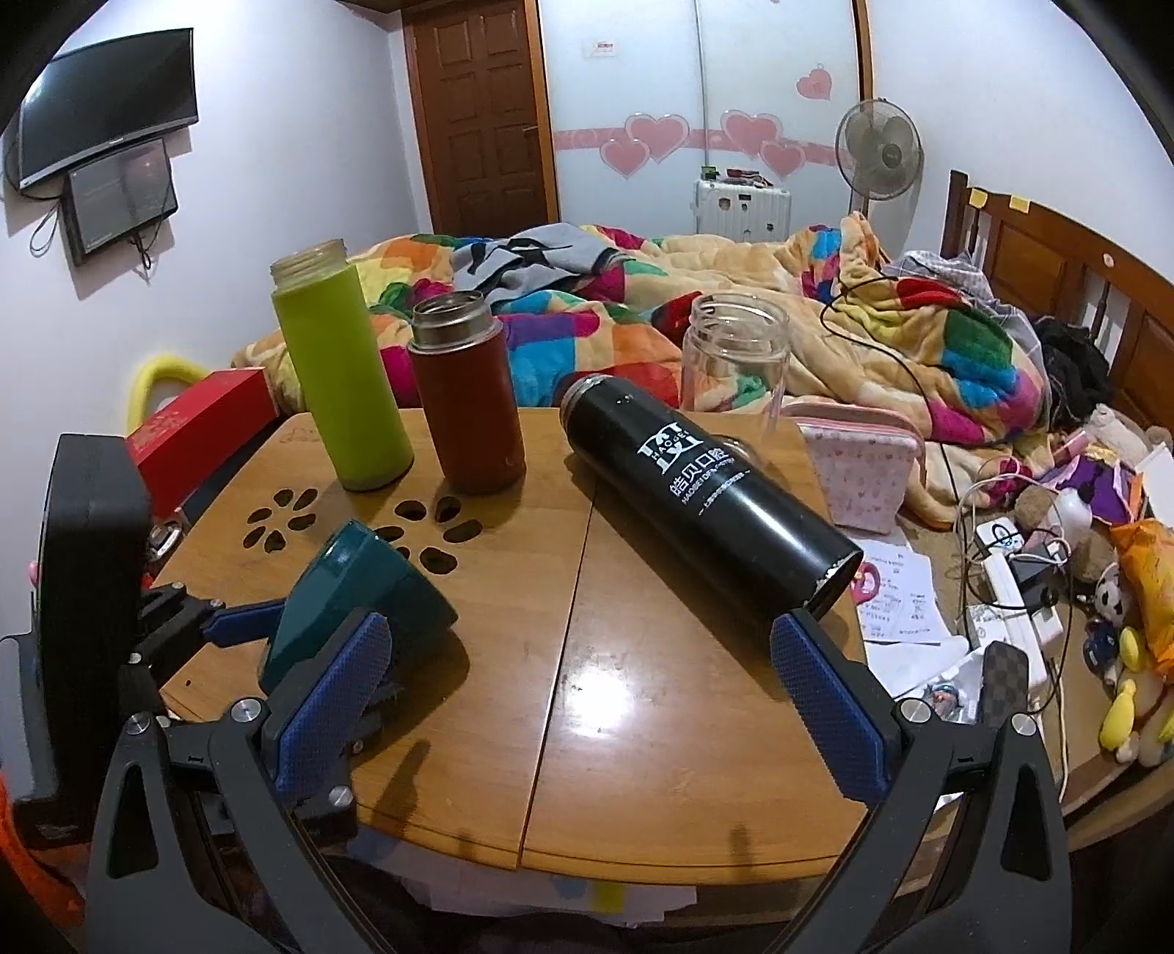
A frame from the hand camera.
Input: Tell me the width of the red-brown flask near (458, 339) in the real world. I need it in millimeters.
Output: 58 mm
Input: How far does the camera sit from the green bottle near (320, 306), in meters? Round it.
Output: 0.23 m
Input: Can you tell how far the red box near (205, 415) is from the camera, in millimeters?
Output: 479 mm
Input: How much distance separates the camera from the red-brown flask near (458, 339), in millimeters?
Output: 240 mm
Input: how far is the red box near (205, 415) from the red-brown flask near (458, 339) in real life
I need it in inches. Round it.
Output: 20 in
